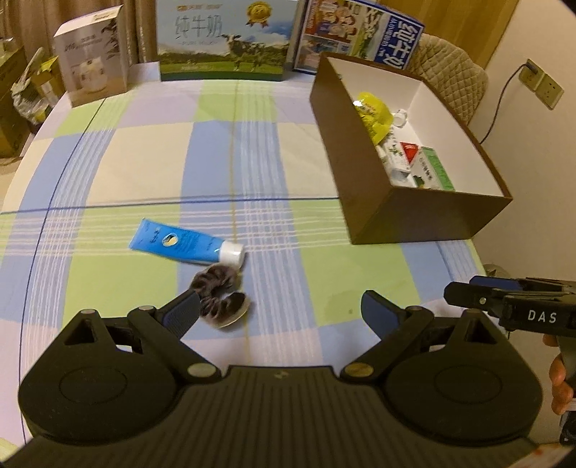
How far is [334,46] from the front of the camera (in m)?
0.51

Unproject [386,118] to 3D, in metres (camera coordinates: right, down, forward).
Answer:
(0.179, -0.189, 0.409)

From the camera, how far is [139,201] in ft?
1.06

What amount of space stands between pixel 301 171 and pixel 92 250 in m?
0.31

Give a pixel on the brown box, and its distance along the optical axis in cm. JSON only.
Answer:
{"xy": [364, 180], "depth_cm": 30.4}

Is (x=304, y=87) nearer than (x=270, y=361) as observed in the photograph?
No

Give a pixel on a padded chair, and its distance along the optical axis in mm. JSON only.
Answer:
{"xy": [450, 76], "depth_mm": 613}

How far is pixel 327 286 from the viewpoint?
1.004ft

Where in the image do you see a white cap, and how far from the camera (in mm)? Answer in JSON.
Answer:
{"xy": [232, 254], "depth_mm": 279}

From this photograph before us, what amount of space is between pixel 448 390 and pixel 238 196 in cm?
33.4

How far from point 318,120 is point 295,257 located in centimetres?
28.0

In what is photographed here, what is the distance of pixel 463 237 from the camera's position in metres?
0.38

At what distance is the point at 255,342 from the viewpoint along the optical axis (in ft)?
0.85

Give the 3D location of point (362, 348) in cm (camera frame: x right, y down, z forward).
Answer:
(9.0, 13.3, 26.9)

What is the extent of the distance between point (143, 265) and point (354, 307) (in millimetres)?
249

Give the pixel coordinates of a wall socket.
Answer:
(544, 84)

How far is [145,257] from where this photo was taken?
0.939ft

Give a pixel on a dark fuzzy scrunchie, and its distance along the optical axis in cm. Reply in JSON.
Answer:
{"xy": [221, 295], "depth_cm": 25.5}

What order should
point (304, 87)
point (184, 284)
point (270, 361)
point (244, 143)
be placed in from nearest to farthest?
point (270, 361) < point (184, 284) < point (244, 143) < point (304, 87)

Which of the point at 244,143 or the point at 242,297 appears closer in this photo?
the point at 242,297

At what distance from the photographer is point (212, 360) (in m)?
0.24

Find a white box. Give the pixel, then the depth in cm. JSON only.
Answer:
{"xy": [94, 58], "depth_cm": 34.2}

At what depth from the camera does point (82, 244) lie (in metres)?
0.28
